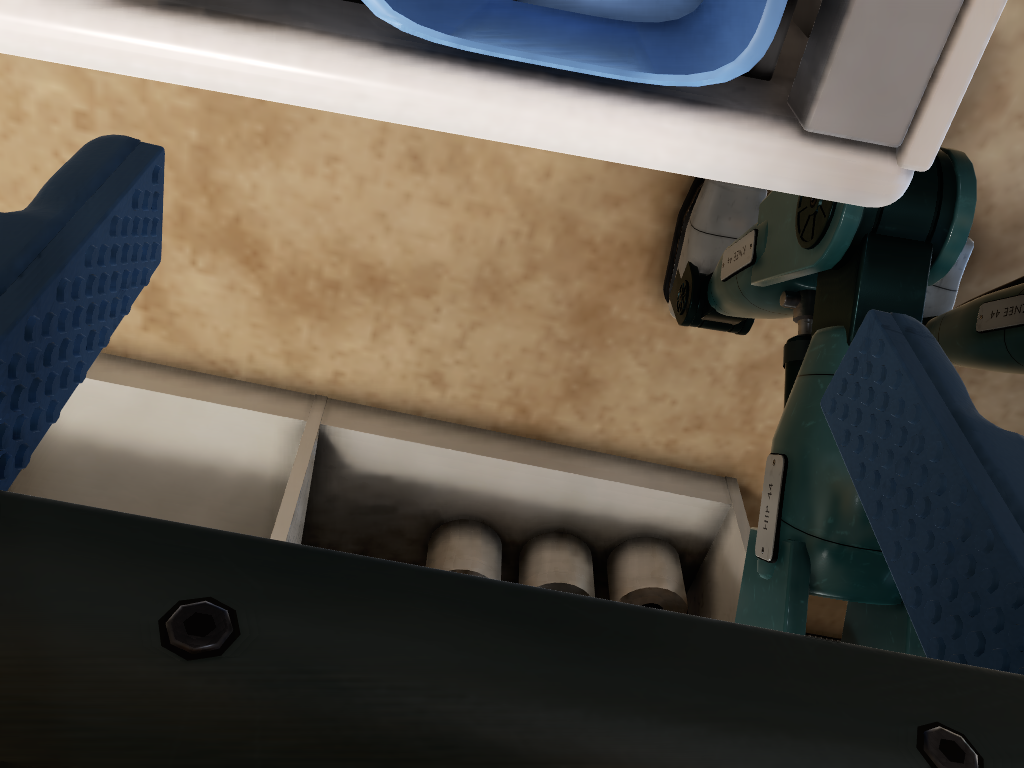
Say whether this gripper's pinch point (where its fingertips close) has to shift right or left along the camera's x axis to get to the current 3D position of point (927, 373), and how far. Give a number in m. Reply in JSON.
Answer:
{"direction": "right", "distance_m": 0.059}

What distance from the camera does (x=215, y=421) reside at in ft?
4.166

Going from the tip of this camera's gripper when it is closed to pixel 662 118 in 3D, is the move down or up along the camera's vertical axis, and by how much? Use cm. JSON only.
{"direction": "up", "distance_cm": 6.5}

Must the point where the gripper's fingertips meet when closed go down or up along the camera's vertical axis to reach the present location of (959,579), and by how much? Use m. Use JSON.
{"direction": "down", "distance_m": 0.040}

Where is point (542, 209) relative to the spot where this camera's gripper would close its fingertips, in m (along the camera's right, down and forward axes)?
(0.036, -0.195, 1.000)

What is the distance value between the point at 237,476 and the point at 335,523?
15.5 centimetres

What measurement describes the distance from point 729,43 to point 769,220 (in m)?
0.550

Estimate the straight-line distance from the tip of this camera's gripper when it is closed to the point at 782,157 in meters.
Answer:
0.176

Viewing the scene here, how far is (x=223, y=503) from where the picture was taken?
1.355 meters

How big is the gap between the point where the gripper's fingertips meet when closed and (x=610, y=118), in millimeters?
156

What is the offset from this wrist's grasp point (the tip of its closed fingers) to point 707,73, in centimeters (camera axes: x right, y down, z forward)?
(5.7, -7.7, 13.2)

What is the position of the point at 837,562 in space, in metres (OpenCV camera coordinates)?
(0.221, 0.121, 0.646)

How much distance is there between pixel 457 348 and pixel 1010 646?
1174 millimetres

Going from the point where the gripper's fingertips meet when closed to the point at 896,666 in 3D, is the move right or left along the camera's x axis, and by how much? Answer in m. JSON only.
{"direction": "right", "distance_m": 0.027}

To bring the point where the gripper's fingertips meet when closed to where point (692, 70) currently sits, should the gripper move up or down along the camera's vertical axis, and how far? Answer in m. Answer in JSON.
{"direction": "up", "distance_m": 0.078}

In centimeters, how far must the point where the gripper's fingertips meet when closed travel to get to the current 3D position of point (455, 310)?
108.9

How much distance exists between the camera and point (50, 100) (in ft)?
3.552

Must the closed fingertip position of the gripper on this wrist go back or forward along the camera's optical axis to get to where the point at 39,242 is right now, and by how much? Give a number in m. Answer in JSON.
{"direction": "back", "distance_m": 0.042}

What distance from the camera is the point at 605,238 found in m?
1.173

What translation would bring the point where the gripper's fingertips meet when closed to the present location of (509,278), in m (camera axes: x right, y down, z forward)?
(-0.004, -0.118, 1.055)
